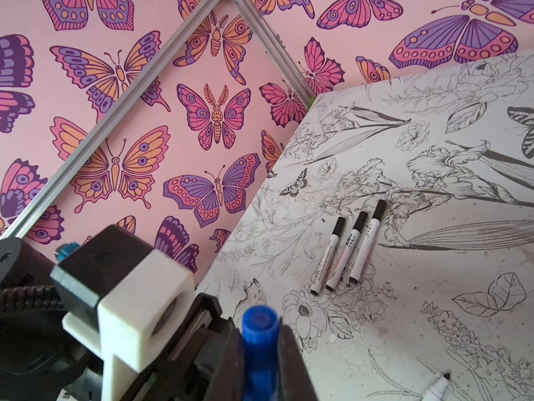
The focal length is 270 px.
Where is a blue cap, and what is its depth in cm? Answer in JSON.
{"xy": [261, 322], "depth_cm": 8.5}
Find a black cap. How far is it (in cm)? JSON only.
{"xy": [363, 214], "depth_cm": 45.0}
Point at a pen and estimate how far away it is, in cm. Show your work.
Location: (316, 288)
Opposite edges: (313, 295), (343, 218)
Span in the image = √((343 − 313)² + (295 − 218)²) = 83 px
Actual span ≈ 13.6 cm
Distance from the camera = focal length × actual span / span in the image = 270 × 13.6 / 83 = 44.2 cm
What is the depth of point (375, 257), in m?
0.403
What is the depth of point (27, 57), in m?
0.524
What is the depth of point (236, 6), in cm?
71.9
